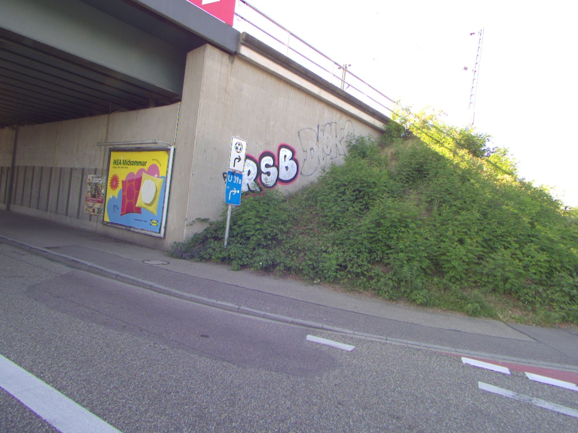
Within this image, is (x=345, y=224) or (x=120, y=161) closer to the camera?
(x=345, y=224)

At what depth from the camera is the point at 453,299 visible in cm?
780

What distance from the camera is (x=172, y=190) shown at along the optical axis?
10.9 m

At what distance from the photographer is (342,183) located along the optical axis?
37.2 feet

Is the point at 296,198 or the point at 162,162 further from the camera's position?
the point at 296,198

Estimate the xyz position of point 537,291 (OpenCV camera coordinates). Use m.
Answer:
(5.56, 1.61, 8.07)

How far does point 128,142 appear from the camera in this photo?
41.5ft

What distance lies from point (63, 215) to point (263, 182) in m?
9.44

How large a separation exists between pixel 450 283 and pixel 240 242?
5.41m

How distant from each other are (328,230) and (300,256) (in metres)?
2.08

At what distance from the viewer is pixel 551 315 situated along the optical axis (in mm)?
7463

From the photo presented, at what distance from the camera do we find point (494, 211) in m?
9.65

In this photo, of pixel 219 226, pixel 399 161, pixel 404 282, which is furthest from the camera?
pixel 399 161

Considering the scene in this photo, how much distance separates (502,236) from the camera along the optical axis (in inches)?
353

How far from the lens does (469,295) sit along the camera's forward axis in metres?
8.07

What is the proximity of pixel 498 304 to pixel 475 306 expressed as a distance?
905 millimetres

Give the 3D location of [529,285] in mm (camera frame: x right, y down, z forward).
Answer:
(5779, 1610, 8681)

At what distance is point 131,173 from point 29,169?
976 cm

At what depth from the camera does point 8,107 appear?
16.6 m

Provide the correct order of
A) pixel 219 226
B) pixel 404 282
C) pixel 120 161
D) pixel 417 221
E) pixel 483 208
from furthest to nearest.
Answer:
pixel 120 161 → pixel 219 226 → pixel 483 208 → pixel 417 221 → pixel 404 282

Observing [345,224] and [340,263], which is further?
[345,224]

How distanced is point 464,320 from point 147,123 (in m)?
10.8

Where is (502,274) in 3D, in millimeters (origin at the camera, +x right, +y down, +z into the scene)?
(4699, 1236, 7938)
